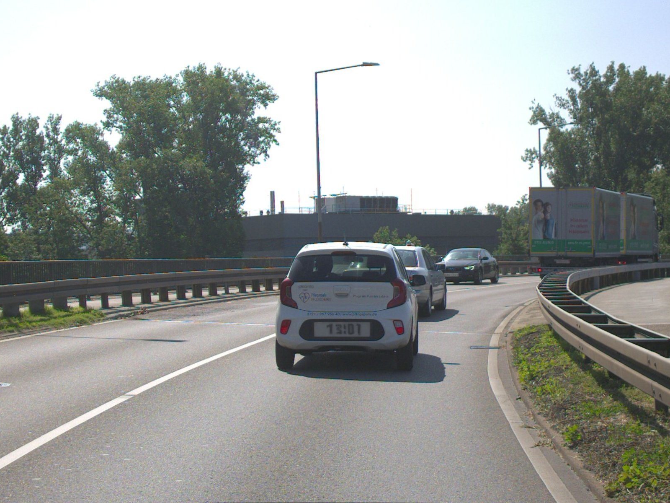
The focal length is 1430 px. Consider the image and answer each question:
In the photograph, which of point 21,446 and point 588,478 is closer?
point 588,478

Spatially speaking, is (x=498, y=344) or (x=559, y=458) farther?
(x=498, y=344)

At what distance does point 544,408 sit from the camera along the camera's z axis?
478 inches

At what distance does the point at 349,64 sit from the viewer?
5748cm

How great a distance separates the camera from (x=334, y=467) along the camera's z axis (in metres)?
9.28

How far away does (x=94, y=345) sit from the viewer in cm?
1966

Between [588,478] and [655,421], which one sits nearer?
[588,478]

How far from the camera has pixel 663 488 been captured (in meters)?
7.80

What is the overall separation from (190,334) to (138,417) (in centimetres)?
1017

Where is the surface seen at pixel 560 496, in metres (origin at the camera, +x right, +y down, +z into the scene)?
(1.31, 1.41, 8.36)

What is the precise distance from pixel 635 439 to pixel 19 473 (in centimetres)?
398

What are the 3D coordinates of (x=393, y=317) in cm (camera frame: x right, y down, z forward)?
(64, 72, 1584)

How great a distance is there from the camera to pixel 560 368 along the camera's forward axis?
1467 centimetres

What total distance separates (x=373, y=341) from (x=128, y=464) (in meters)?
6.85

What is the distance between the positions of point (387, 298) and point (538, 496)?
299 inches

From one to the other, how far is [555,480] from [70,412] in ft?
15.5

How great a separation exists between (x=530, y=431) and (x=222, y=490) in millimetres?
3542

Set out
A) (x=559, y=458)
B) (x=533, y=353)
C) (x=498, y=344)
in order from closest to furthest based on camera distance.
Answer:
(x=559, y=458) → (x=533, y=353) → (x=498, y=344)

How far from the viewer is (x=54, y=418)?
1163cm

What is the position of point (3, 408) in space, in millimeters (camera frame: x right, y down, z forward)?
(-2864, 1340, 12340)

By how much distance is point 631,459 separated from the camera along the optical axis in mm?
8848

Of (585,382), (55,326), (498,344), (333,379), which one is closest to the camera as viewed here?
(585,382)

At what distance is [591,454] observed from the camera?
9647mm
